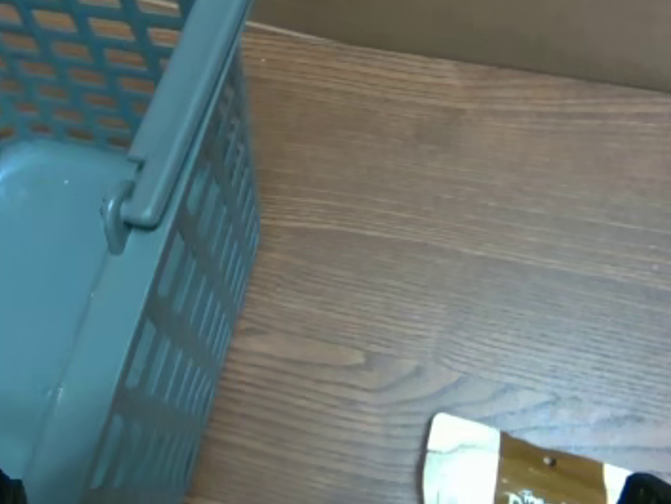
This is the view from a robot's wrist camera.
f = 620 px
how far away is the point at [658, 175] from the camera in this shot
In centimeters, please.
Approximately 47.4 cm.
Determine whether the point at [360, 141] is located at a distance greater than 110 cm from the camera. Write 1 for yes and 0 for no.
0
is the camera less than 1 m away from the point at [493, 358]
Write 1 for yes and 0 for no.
1
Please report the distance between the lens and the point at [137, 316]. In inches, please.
Approximately 6.4 in.
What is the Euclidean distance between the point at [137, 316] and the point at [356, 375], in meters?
Approximately 0.283 m.
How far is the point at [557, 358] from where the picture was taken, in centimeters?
Approximately 42.6 cm.
